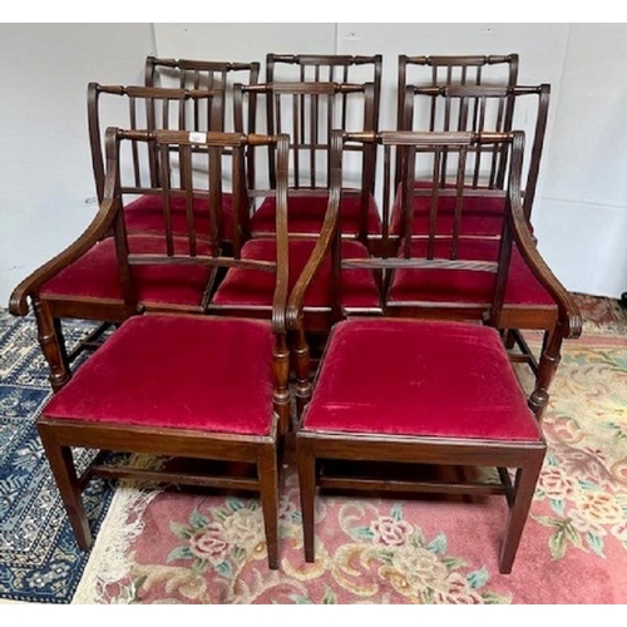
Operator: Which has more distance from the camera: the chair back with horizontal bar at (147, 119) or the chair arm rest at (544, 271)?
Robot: the chair back with horizontal bar
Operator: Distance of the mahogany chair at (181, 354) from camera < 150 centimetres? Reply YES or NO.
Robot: NO
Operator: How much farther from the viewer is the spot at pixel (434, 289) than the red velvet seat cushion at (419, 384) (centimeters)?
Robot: 34 centimetres
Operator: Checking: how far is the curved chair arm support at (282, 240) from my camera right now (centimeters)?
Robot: 193 centimetres
